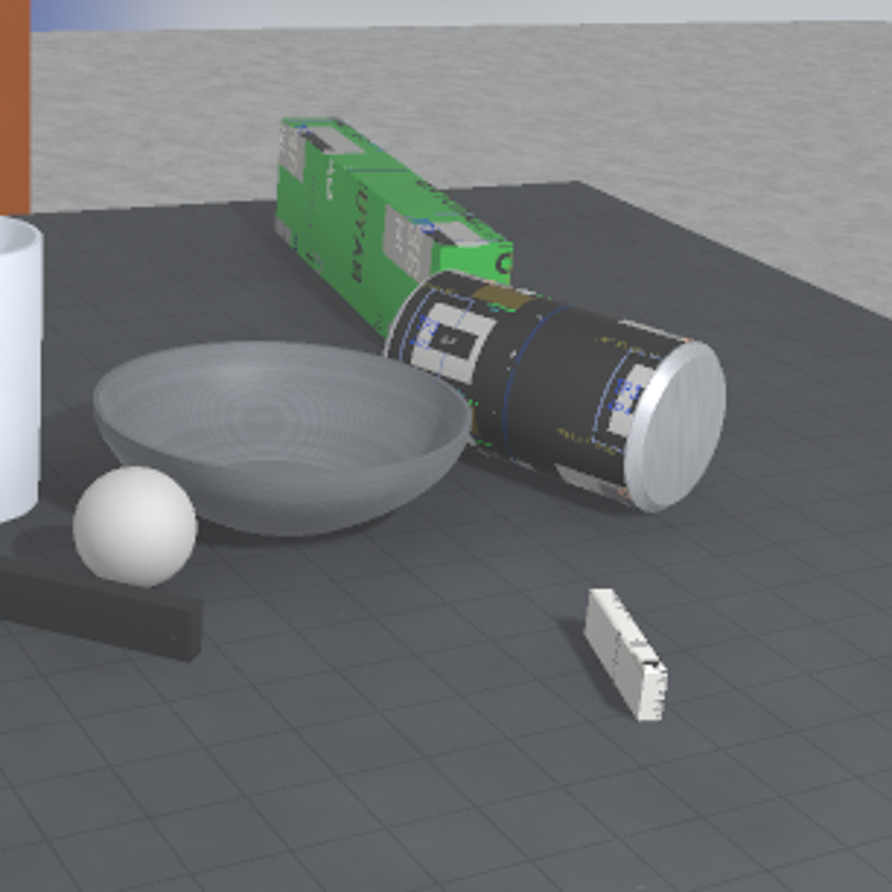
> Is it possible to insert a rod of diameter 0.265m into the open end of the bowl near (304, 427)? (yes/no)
no
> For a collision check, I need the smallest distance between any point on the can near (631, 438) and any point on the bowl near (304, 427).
roughly 0.005m
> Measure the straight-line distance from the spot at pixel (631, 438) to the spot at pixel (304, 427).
roughly 0.133m
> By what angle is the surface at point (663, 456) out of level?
roughly 90°
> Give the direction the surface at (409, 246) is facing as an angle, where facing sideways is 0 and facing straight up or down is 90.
roughly 1°
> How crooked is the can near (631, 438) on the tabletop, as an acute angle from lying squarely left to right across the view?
roughly 38°
